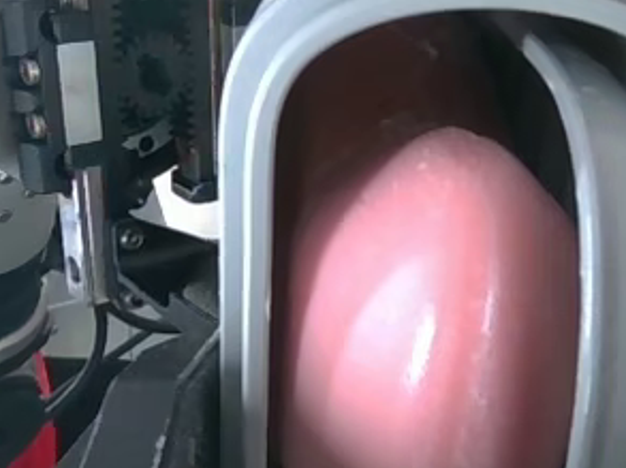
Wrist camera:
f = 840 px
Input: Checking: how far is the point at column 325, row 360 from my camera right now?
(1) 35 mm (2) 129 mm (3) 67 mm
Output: 3
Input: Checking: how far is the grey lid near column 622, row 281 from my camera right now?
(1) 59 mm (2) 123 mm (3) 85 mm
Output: 1
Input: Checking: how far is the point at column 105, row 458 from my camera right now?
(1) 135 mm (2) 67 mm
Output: 2
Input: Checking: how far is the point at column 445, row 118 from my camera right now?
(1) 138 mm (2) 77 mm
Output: 2
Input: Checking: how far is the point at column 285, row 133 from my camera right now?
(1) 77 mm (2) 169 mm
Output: 1
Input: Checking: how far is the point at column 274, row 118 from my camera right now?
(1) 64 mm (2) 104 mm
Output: 1
